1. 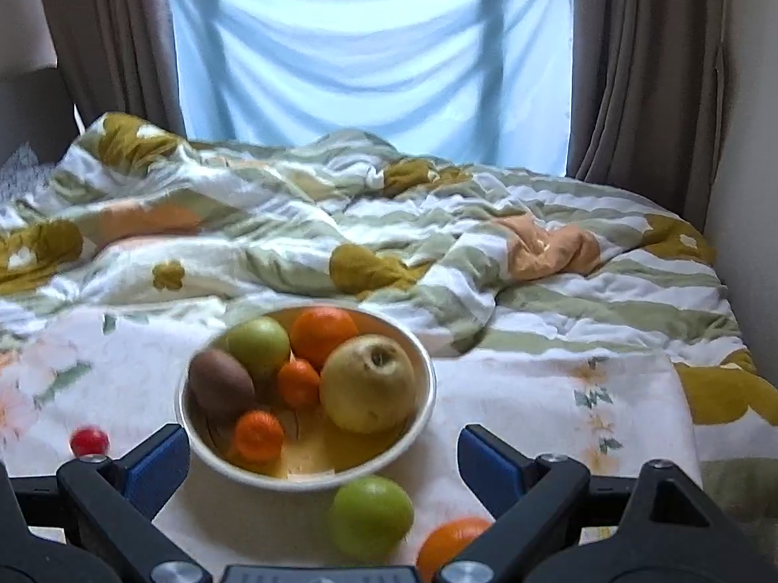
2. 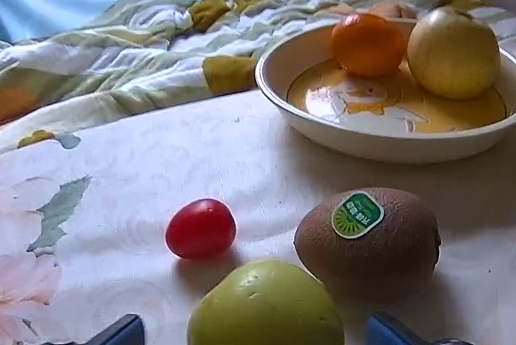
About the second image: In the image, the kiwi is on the right.
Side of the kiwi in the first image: left.
